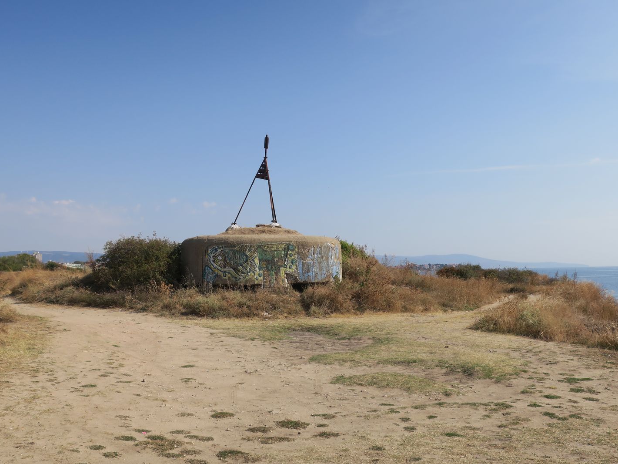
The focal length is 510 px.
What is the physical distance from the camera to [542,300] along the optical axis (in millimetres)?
15366

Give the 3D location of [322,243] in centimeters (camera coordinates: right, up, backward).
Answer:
(45, -42, -1748)

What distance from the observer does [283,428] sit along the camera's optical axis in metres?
5.33

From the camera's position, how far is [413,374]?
25.0 ft

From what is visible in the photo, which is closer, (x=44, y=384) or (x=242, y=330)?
(x=44, y=384)

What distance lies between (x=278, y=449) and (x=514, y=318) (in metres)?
8.88

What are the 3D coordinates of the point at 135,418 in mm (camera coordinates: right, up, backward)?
(-1860, -2003, -5537)

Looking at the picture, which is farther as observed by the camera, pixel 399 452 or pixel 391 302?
pixel 391 302

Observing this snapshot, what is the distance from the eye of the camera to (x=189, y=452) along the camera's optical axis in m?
4.59

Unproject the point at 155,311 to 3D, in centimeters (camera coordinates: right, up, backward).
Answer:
(-441, -229, -1489)

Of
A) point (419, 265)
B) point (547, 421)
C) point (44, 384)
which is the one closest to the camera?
point (547, 421)

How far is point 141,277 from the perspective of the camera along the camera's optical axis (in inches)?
661

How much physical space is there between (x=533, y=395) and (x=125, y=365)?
599 centimetres

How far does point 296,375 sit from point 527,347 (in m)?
4.74

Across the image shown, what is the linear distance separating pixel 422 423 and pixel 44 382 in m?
4.79

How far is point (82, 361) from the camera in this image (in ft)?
26.6

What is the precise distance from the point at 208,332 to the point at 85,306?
6276 mm

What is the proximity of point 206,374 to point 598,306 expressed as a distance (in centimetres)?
1558

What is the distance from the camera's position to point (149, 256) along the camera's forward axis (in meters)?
17.3

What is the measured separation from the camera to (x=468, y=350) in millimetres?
9245

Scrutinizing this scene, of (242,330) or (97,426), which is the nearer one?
(97,426)

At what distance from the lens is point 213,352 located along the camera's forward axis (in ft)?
31.5

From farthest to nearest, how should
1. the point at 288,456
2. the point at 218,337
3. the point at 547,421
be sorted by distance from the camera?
the point at 218,337, the point at 547,421, the point at 288,456
